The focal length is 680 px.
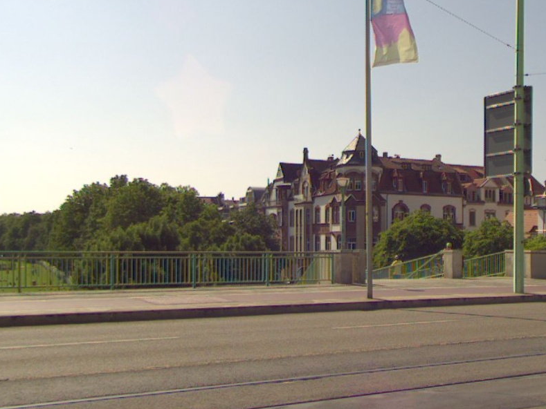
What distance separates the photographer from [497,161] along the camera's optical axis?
21.6 metres

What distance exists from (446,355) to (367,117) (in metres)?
10.6

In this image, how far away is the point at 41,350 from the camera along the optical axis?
957 centimetres

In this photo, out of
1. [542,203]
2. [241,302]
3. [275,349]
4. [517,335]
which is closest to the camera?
[275,349]

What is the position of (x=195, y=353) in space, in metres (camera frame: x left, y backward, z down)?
(1.02, -9.09, 1.91)

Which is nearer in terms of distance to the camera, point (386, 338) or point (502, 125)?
point (386, 338)

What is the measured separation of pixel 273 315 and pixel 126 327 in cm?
334

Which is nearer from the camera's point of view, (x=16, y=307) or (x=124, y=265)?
(x=16, y=307)

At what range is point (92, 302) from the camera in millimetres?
14616

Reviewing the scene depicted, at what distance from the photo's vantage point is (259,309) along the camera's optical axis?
15.5 m

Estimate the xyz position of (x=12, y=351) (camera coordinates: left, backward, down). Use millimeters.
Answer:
(3445, -9178, 1875)

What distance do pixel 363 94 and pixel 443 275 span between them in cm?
950

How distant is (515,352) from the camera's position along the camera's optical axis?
857 cm

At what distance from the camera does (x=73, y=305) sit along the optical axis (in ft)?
46.8

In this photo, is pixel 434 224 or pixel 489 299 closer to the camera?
pixel 489 299

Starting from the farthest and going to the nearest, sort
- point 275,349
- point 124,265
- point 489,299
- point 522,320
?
point 124,265
point 489,299
point 522,320
point 275,349

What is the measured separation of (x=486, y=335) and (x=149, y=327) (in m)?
5.73

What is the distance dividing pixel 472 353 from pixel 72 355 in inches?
205

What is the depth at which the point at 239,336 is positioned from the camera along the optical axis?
10.7m

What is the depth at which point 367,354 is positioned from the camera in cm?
824

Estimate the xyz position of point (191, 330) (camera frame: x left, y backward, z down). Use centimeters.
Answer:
(134, -1132, 202)

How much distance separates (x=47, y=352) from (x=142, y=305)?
5.22 metres

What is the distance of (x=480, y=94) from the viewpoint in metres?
22.2
